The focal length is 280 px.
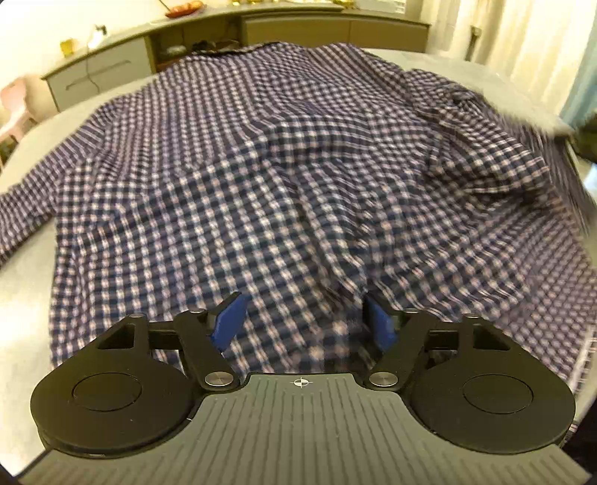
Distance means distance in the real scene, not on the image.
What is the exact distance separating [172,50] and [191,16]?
0.23 metres

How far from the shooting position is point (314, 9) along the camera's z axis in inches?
45.30

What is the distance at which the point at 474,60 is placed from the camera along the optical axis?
1.44 meters

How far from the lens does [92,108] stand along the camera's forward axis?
0.38 metres

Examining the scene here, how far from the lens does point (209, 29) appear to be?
1.17m

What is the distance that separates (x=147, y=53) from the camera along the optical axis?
1.01 metres

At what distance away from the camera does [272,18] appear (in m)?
1.11

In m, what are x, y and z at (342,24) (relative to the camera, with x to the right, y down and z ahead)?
(0.211, -1.205, 1.213)

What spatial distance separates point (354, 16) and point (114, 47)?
51.77 inches

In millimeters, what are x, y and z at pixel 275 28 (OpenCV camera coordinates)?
(-153, -1100, 1149)

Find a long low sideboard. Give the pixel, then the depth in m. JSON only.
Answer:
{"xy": [157, 56], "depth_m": 1.122}

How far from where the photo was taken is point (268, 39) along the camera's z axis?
3.898 feet

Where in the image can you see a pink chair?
(15, 101)

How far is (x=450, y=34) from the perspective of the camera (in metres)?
1.30
